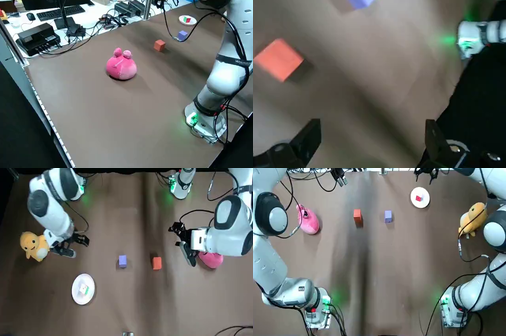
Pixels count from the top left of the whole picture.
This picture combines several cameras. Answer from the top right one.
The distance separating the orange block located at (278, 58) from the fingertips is 290 millimeters.
